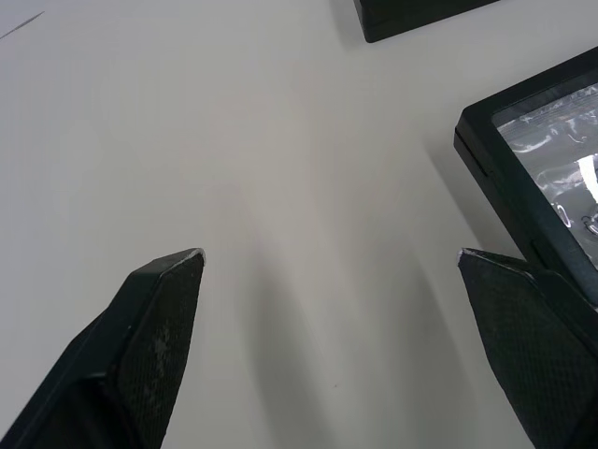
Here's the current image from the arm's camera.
What's the distance to pixel [113, 308] from the camera position, in mm?
65 millimetres
How far is pixel [401, 325] from where the picture was taken, in mm?
117 millimetres
what is distance of pixel [306, 434] to the camera
(Unit: mm)
114 millimetres
Which has the larger distance to the camera, pixel [405, 155] or pixel [514, 315]?
pixel [405, 155]
